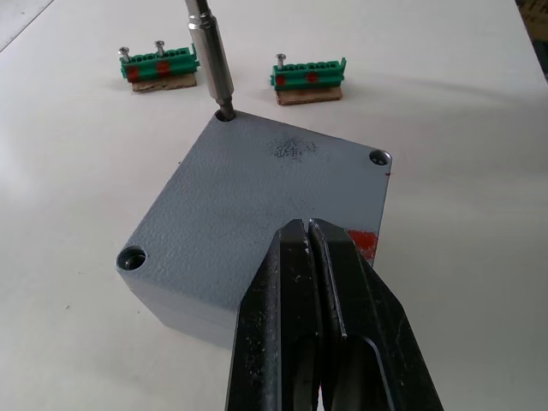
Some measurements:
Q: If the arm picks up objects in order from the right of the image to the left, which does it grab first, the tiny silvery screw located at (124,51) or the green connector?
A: the green connector
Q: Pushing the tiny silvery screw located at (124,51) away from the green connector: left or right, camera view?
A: left
